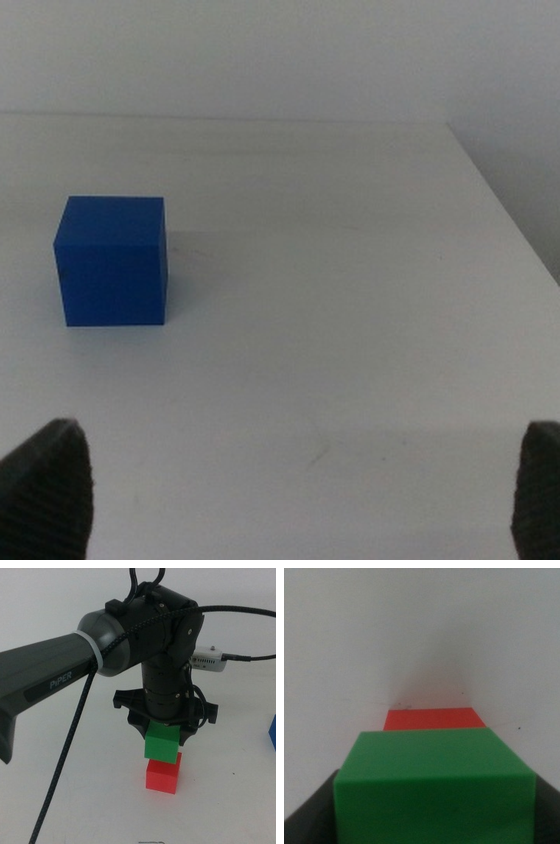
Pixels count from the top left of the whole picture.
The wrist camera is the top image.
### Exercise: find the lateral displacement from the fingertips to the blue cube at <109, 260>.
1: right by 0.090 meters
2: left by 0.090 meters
2

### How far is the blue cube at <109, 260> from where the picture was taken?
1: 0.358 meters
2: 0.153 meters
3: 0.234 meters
1

